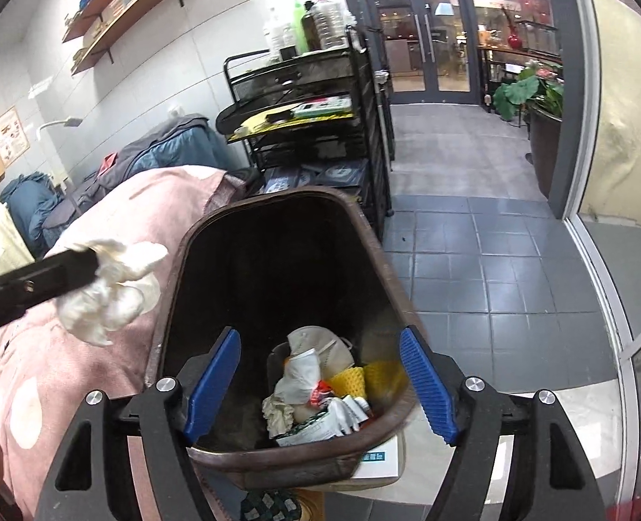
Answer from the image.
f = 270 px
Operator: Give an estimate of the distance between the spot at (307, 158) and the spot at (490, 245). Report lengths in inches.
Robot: 34.8 in.
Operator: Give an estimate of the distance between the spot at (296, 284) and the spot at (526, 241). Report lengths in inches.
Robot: 45.5 in.
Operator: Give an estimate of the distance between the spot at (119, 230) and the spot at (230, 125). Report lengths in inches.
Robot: 17.8 in.
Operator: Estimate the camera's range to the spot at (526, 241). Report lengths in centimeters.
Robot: 99.7 cm.
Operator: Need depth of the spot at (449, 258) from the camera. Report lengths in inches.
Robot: 41.8 in.
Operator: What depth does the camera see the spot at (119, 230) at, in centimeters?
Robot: 27.6 cm.
